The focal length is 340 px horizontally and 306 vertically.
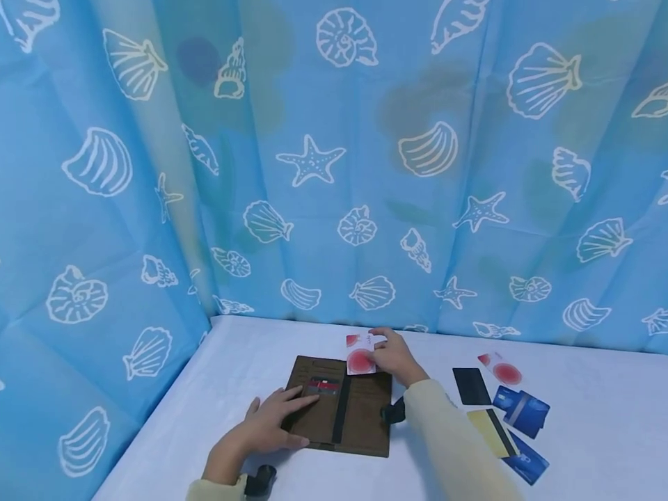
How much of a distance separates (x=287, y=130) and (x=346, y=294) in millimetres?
373

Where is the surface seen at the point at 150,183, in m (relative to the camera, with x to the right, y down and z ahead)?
(-0.287, -0.116, 0.571)

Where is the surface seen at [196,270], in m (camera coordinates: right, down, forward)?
(-0.292, 0.048, 0.765)

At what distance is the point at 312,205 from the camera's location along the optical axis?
0.611m

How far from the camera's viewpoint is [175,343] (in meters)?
0.671

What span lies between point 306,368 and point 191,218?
39.5cm

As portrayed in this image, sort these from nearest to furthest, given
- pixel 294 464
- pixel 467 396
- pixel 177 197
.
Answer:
1. pixel 294 464
2. pixel 467 396
3. pixel 177 197

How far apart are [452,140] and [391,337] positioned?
39.4 centimetres

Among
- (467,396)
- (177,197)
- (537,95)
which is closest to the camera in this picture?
(537,95)

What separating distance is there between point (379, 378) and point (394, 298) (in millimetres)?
183

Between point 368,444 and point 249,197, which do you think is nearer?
point 368,444

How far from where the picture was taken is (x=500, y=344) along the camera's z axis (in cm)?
71.8

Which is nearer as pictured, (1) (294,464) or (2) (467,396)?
(1) (294,464)

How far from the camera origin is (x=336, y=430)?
562 mm

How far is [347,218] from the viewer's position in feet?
2.047

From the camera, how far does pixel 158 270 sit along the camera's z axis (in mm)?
589

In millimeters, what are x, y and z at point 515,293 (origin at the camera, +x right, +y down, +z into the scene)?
(352, 92, 640)

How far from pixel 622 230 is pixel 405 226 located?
37.9cm

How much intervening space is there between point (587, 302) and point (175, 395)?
80.7cm

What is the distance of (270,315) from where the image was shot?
80.5cm

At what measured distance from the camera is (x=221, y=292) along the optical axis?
78.9cm

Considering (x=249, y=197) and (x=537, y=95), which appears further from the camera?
(x=249, y=197)

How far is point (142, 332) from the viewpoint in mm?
591
